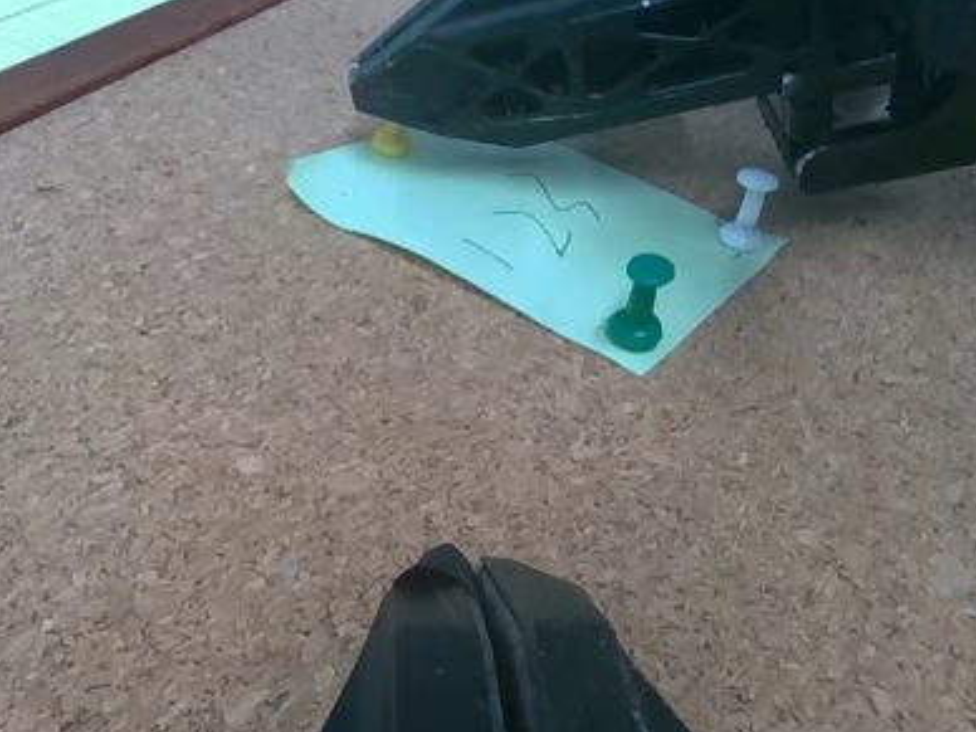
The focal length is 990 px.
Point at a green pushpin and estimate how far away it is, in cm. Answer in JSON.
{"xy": [640, 305], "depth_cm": 14.5}
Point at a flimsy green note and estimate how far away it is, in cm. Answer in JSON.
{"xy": [532, 232], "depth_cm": 17.1}
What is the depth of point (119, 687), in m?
0.10
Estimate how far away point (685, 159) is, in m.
0.19
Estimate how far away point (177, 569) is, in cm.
11.6
